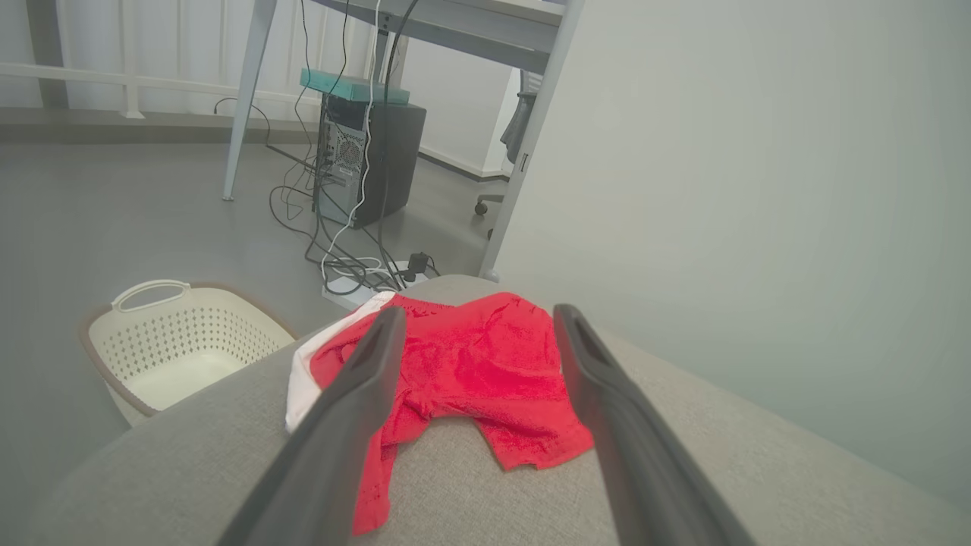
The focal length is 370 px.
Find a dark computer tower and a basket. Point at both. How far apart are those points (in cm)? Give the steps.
Dark computer tower: pixel (372, 160), depth ≈ 133.2 cm
Basket: pixel (182, 334), depth ≈ 66.5 cm
Gap across the image ≈ 56.8 cm
Depth gap = 133.2 - 66.5 = 66.7 cm
Total distance = √(gap across the image² + depth gap²) = √(56.8² + 66.7²) = 87.6 cm
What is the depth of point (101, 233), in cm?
97.3
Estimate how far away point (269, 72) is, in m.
2.145
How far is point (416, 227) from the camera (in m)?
1.709
